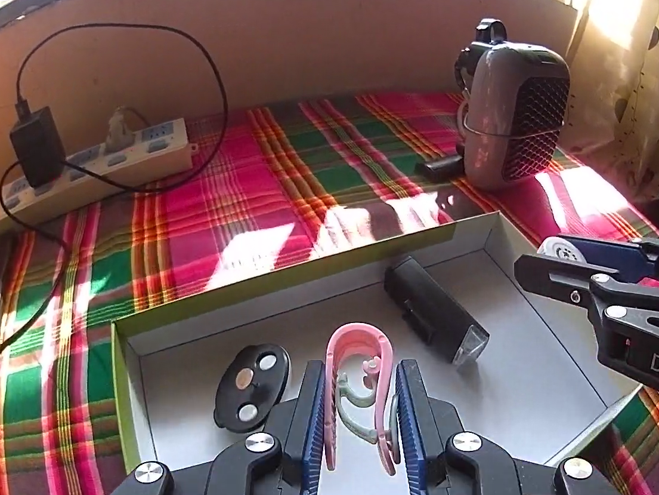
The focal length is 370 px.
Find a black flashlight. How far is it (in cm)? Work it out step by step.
Position in the image: (435, 317)
Edges: (387, 269), (476, 358)
Span in pixels = √((476 − 387)² + (358 − 269)²) = 126 px
Actual span ≈ 6.7 cm
Distance = focal length × actual span ÷ span in pixels = 370 × 6.7 ÷ 126 = 19.7 cm
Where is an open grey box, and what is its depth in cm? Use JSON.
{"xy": [515, 351], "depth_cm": 20.1}
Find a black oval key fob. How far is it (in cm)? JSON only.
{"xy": [253, 389], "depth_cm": 15.3}
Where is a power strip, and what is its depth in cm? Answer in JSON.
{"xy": [115, 163], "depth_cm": 26.4}
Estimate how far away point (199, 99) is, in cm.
36.2
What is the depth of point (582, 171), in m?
0.374
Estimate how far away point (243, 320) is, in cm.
19.3
